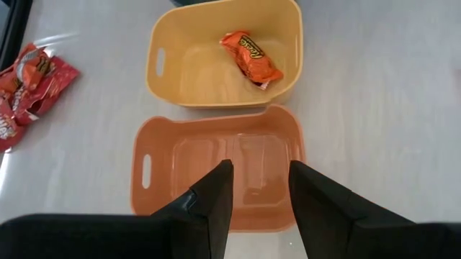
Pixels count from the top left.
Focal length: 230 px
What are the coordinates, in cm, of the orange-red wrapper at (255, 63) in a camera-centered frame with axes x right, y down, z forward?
(2.5, -7.4, 25.1)
